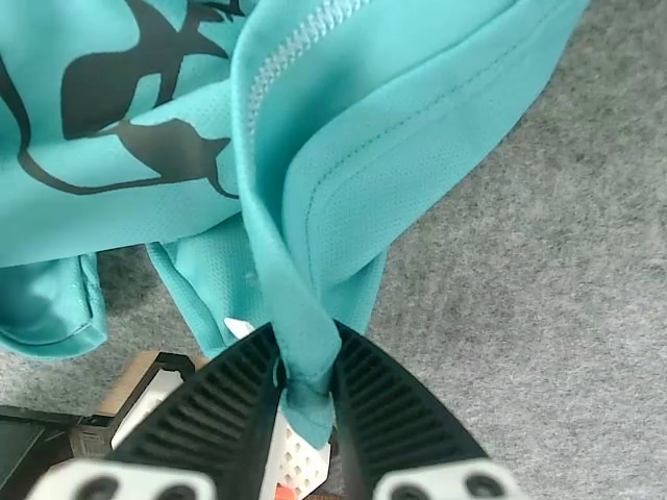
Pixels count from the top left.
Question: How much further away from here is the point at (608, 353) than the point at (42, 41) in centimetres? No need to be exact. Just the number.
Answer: 7

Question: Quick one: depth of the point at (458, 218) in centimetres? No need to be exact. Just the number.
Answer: 18

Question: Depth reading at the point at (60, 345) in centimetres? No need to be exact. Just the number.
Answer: 19

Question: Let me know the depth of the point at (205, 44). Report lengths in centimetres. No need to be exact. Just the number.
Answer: 15

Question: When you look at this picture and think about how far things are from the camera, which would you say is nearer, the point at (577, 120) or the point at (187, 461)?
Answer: point at (187, 461)

